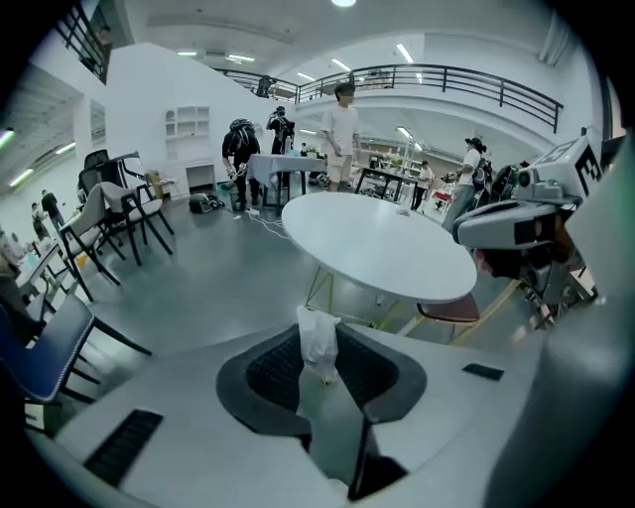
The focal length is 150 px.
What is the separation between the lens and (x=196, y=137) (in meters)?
2.33

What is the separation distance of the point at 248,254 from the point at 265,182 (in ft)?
2.92

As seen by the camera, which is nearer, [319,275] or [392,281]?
[392,281]

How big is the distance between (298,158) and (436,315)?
1.86 metres

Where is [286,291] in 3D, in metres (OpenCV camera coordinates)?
(-0.216, 0.282, 1.016)

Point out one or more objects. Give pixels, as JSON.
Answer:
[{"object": "crumpled white scrap", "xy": [318, 335]}]

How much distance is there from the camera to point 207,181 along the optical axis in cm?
311.3

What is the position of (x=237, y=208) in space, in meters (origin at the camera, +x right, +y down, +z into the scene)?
(-1.220, -0.645, 2.109)

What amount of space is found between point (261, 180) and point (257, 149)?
2.266ft

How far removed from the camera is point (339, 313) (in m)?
0.92

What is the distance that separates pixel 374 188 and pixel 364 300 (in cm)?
424.4

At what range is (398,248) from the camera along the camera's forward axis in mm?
273

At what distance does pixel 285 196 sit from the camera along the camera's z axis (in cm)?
275.1

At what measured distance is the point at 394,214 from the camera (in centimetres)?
44.7

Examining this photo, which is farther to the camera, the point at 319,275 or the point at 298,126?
the point at 298,126

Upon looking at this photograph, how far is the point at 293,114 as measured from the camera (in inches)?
198.44

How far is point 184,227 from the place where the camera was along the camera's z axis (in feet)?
5.07

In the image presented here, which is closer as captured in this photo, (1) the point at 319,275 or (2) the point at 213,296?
(2) the point at 213,296
